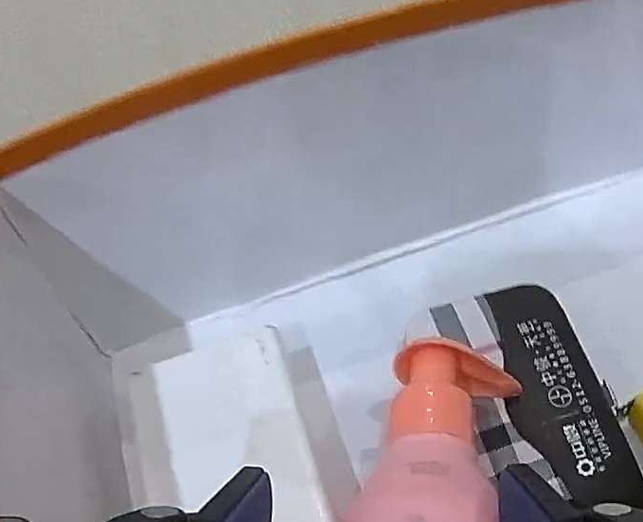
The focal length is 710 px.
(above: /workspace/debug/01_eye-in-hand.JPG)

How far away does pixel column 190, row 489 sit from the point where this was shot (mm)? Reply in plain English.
206 millimeters from the camera.
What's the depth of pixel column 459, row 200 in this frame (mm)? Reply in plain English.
I'd say 277 millimeters.
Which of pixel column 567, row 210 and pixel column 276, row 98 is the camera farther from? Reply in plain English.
The more distant is pixel column 567, row 210.
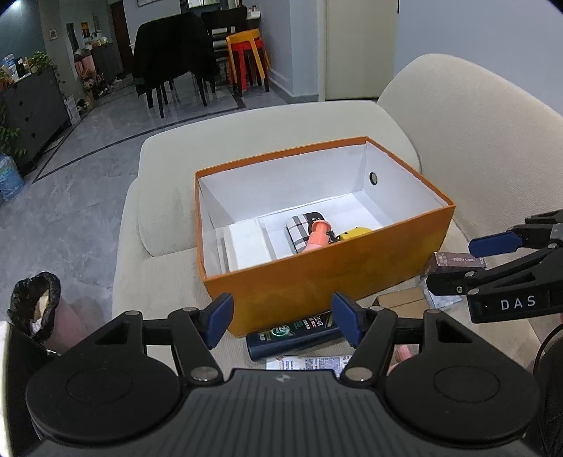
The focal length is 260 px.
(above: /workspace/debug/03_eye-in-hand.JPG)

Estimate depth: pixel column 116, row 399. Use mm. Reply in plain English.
43 millimeters from the camera.
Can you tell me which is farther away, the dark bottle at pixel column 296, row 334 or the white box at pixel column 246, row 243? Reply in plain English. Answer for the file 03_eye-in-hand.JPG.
The white box, by depth.
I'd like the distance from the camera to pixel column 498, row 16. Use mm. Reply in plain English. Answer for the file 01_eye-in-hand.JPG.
Somewhere near 221 millimeters.
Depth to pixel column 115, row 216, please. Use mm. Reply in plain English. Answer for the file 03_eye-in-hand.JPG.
About 1029 millimeters from the camera.
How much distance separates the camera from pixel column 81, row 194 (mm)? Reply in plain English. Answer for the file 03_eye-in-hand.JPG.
Its depth is about 1183 millimeters.
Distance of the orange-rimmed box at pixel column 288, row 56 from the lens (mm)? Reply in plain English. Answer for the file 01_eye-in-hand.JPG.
I'd say 213 millimeters.
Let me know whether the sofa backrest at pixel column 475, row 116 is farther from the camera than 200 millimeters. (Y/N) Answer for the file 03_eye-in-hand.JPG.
Y
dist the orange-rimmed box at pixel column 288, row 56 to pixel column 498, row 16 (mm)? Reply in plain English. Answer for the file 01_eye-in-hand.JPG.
Somewhere around 71 millimeters.
